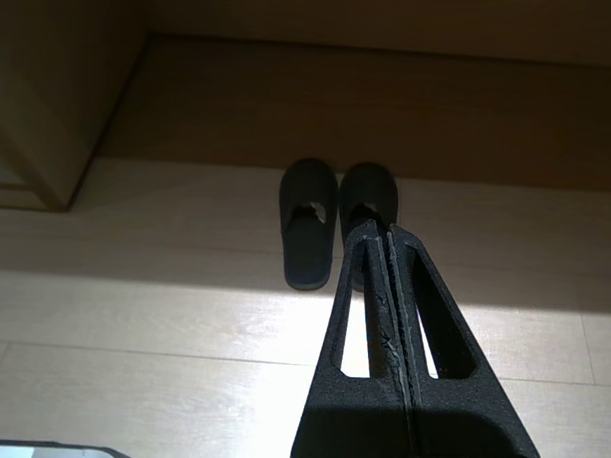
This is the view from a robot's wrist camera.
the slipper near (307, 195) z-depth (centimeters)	81.1
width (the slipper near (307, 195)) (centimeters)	9.7
